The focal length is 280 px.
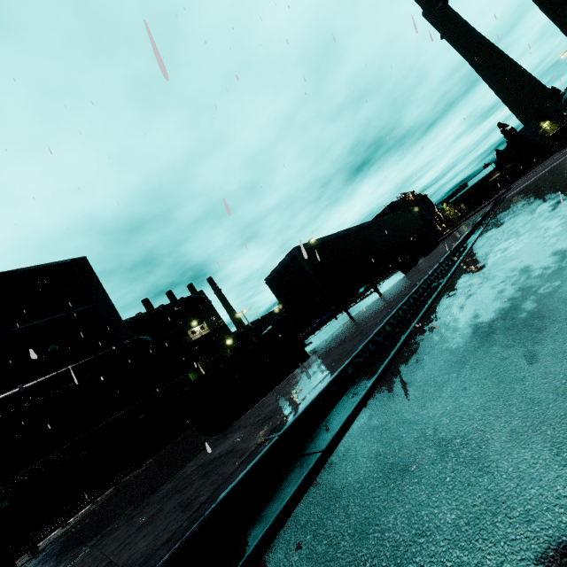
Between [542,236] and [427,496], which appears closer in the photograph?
[427,496]

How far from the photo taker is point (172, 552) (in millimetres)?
1739

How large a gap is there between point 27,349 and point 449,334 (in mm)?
22823

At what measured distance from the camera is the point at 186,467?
4242mm

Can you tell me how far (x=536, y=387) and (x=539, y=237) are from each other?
3.93 meters

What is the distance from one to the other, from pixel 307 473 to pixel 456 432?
3.56 feet

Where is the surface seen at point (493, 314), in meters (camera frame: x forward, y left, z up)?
(2.66, -1.98, -0.30)

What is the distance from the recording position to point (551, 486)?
0.97m

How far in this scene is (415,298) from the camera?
5.43m

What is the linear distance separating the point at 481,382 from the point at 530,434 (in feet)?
2.04

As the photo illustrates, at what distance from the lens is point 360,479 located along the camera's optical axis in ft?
5.57

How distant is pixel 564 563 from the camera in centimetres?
77

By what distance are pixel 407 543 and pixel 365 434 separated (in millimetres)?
1062

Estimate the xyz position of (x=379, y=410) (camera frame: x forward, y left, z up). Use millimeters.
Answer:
(2389, -810, -1071)

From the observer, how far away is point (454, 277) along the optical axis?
19.0 feet

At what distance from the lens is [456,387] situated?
193 cm

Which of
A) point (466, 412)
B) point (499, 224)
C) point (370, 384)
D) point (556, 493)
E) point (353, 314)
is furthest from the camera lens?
point (353, 314)

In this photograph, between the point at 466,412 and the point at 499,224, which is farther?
the point at 499,224

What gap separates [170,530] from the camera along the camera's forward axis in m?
2.17

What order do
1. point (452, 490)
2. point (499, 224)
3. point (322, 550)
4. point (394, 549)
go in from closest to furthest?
point (394, 549)
point (452, 490)
point (322, 550)
point (499, 224)

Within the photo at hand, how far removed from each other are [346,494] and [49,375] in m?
20.3

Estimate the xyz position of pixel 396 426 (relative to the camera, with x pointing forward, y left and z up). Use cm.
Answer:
(198, -79, -100)

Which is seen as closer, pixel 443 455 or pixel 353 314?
pixel 443 455
